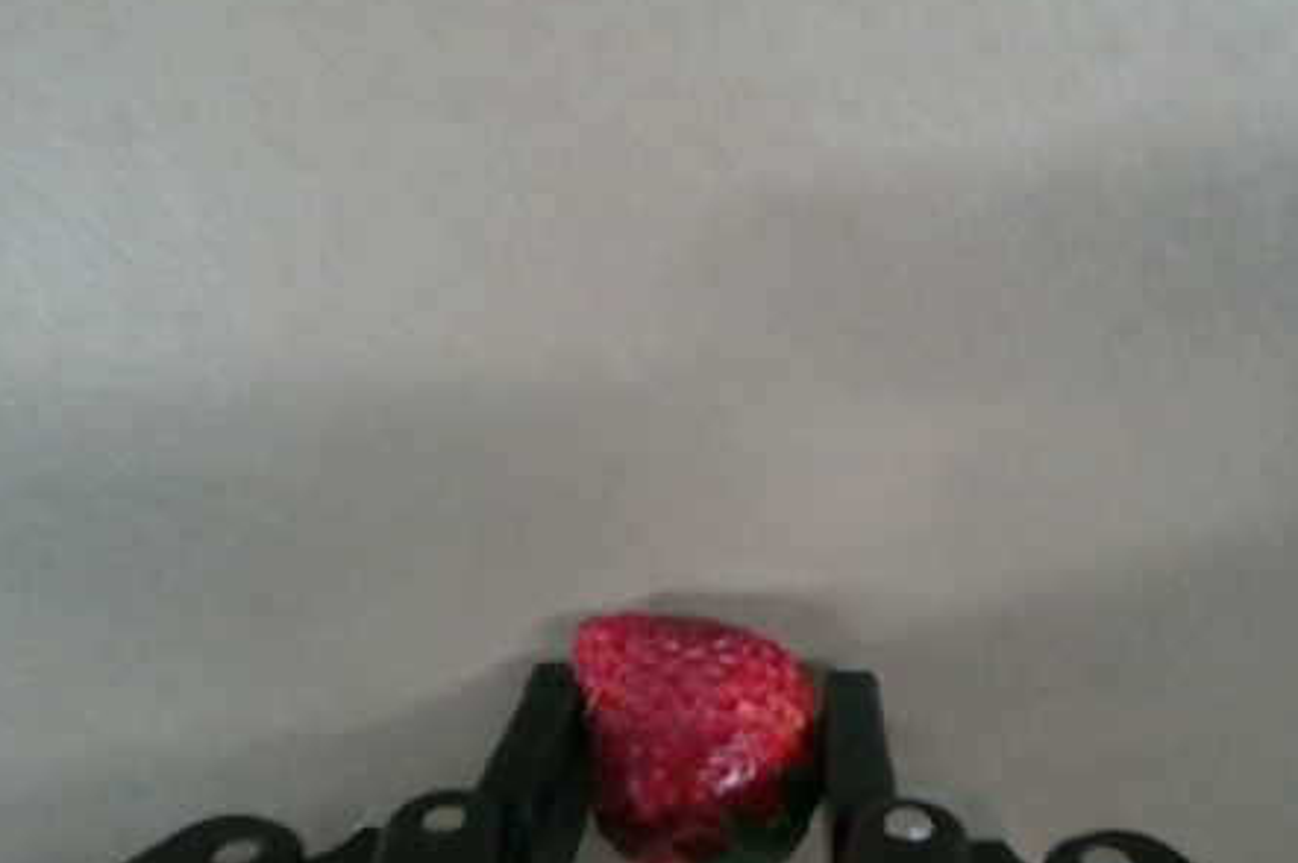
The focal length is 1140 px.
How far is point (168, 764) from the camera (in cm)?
16.0
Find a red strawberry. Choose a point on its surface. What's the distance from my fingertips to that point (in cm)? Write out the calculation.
Where the fingertips would meet: at (704, 777), depth ~ 16.4 cm
Red strawberry: at (697, 703), depth ~ 13.6 cm
Ahead = object depth - fingertip depth = 13.6 - 16.4 = -2.8 cm
Right of the fingertips ~ 0.1 cm
Down from the fingertips ~ -2.0 cm
Total distance = sqrt(ahead**2 + right**2 + down**2) = sqrt((-2.8)**2 + 0.1**2 + (-2.0)**2) = 3.4 cm
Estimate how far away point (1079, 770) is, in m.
0.17
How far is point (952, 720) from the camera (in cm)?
16.4
